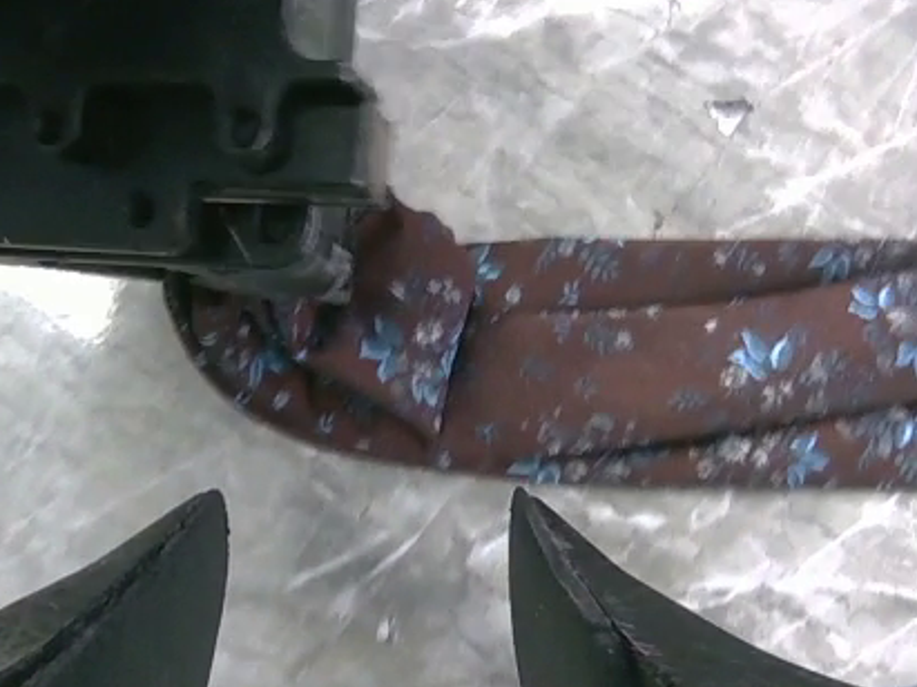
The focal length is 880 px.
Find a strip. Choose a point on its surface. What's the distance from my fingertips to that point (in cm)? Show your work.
Where the fingertips would meet: at (362, 517), depth: about 14.9 cm
Strip: at (891, 366), depth: about 20.3 cm
Forward = object depth - fingertip depth = 20.3 - 14.9 = 5.4 cm
Right of the fingertips: about 12.1 cm
Down from the fingertips: about -2.8 cm
Straight-line distance = sqrt(forward^2 + right^2 + down^2) = sqrt(5.4^2 + 12.1^2 + (-2.8)^2) = 13.5 cm
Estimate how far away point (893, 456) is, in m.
0.208
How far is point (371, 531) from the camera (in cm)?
19.6
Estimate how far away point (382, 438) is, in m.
0.194
